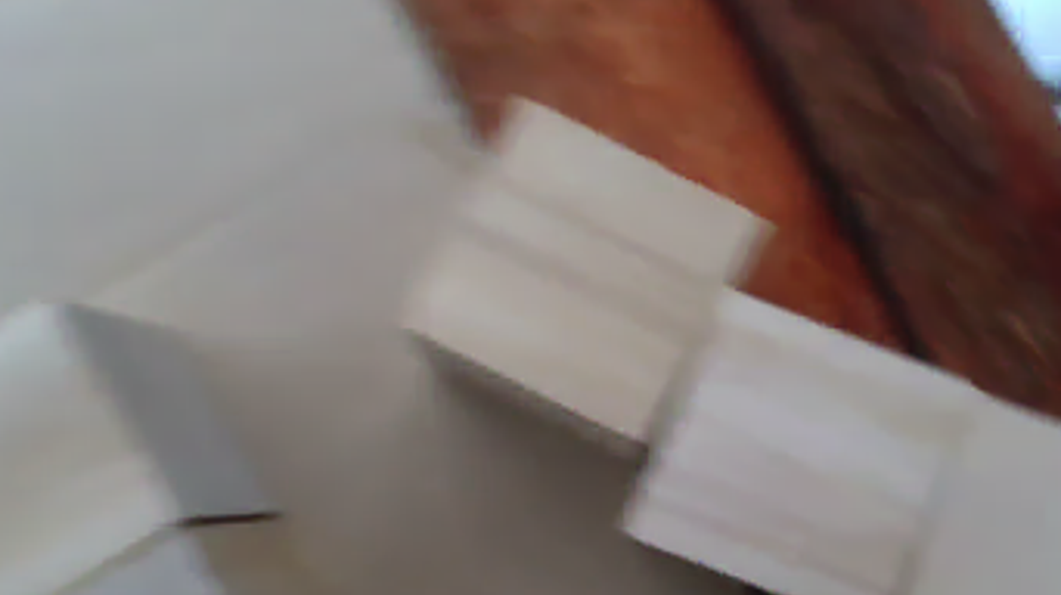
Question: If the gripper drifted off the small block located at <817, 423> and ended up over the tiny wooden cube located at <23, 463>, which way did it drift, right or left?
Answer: Left

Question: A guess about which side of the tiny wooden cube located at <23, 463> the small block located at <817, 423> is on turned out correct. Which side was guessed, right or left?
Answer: Right

